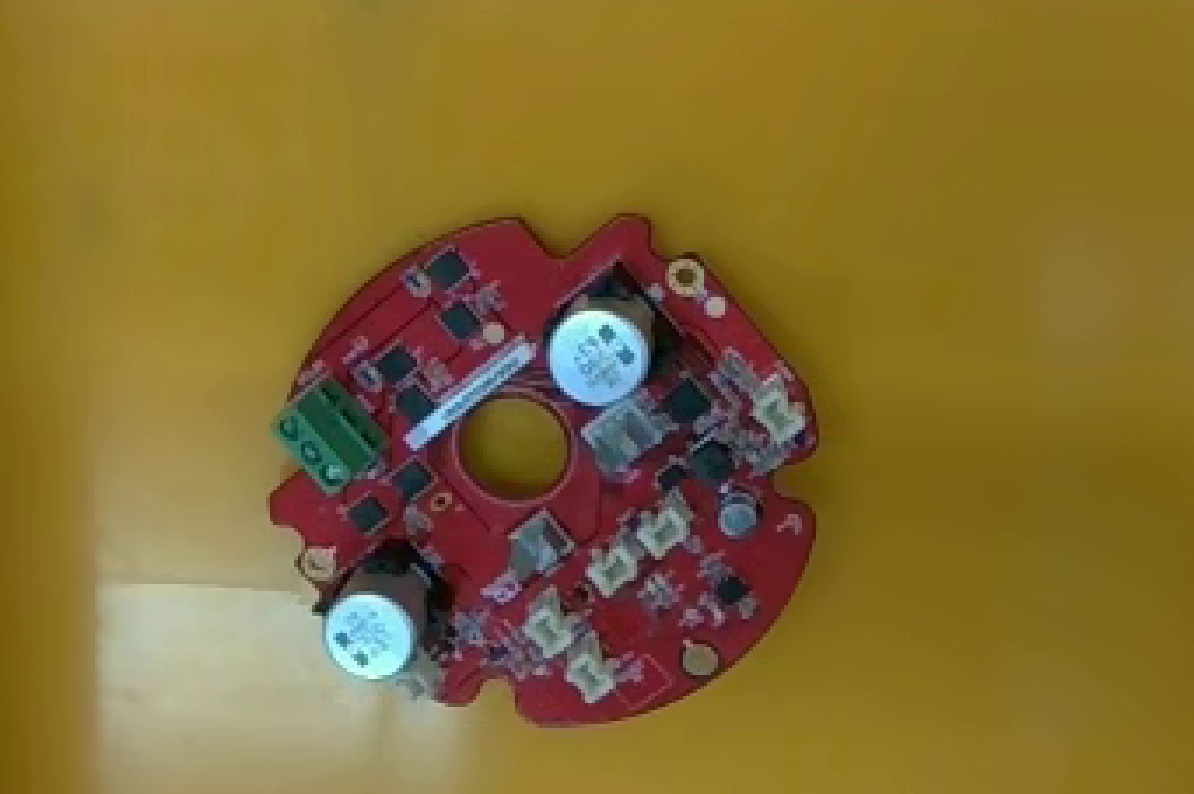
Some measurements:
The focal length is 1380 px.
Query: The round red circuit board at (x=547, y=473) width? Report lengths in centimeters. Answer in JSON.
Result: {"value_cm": 8.2}
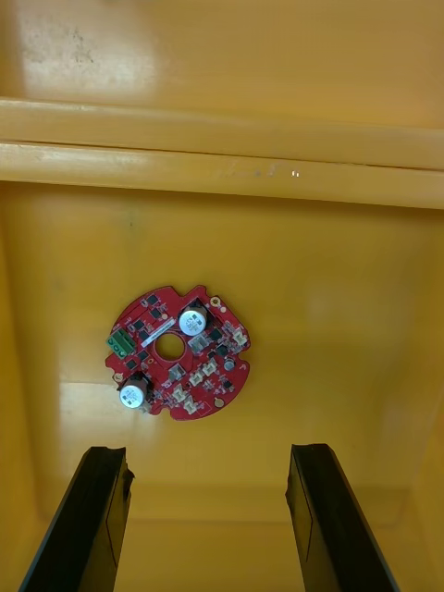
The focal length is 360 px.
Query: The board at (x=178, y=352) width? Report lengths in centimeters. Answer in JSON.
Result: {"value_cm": 8.3}
